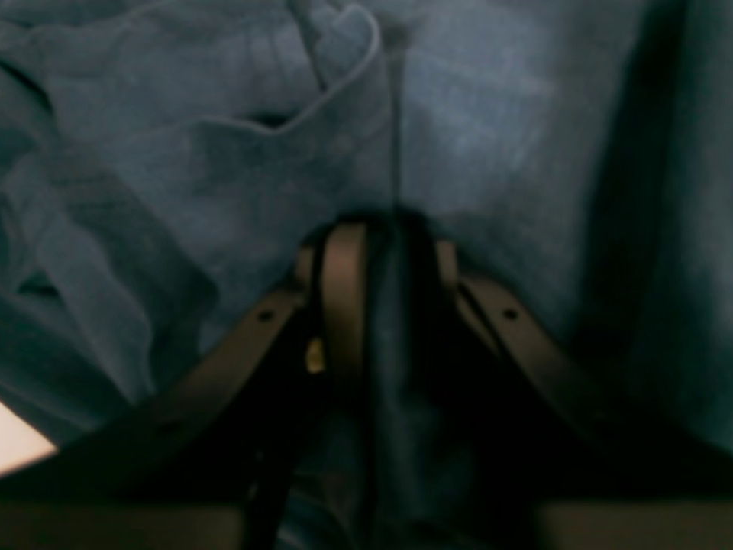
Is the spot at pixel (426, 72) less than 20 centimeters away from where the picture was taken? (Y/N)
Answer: Y
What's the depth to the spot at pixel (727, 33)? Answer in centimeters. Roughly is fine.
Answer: It's about 9 centimeters away.
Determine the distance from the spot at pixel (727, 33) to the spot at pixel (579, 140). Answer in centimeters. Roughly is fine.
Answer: It comes to 4 centimeters.
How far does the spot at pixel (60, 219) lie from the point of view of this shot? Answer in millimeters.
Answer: That's 127 millimeters.
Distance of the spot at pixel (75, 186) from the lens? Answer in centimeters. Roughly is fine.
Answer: I'd say 13 centimeters.
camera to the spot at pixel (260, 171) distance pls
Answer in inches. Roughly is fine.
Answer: The depth is 5 inches.
